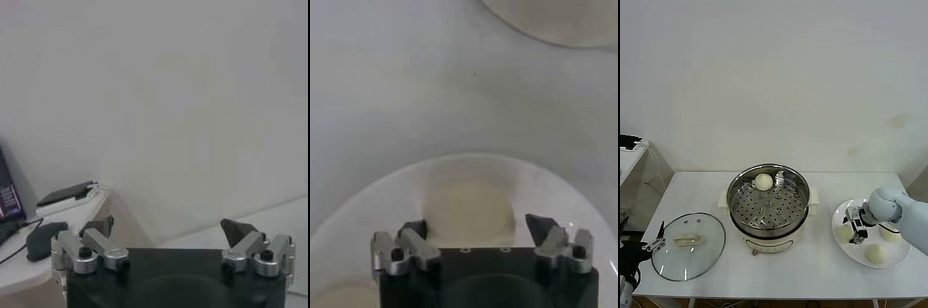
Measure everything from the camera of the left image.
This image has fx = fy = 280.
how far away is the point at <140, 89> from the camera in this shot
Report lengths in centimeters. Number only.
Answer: 67.7
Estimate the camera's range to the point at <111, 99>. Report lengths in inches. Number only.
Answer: 27.3
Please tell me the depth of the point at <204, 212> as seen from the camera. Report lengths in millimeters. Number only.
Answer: 733
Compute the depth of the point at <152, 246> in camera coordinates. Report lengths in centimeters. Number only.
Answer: 78.6
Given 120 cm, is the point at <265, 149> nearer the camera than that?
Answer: Yes
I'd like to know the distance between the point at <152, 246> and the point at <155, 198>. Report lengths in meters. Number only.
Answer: 0.149
